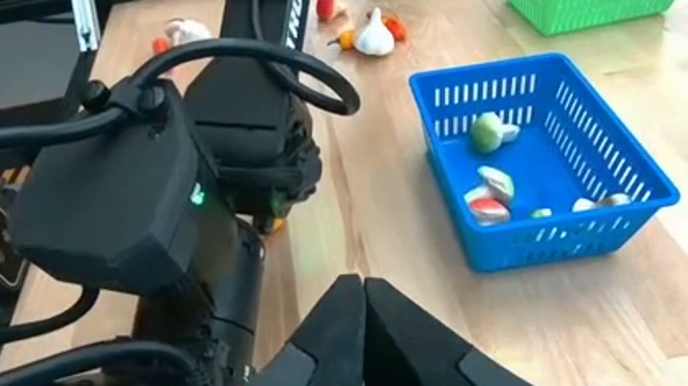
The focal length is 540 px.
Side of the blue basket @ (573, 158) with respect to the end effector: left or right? right
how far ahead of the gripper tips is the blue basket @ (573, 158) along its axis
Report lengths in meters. ~0.258 meters
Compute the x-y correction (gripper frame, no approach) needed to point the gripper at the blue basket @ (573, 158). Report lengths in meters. 0.166 meters right, 0.042 meters down
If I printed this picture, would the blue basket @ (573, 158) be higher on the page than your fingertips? yes
